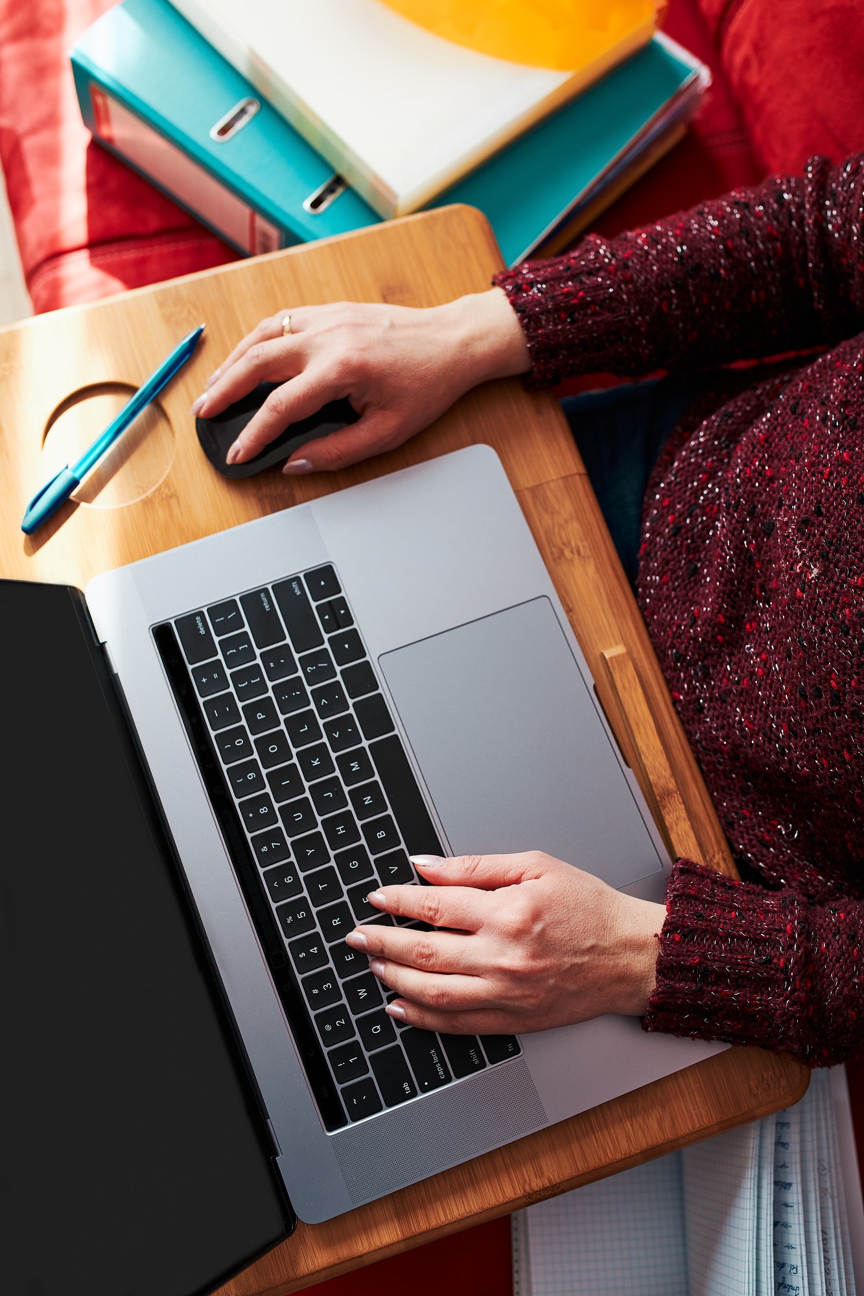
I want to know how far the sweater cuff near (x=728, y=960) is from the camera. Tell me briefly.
The distance between the lens and the sweater cuff near (x=728, y=960) is 52.0 cm.
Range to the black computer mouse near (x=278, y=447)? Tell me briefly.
From the viewpoint of this photo, the black computer mouse near (x=278, y=447) is 55.9 cm away.
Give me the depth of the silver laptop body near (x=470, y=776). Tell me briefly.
The silver laptop body near (x=470, y=776) sits 52.9 cm from the camera.
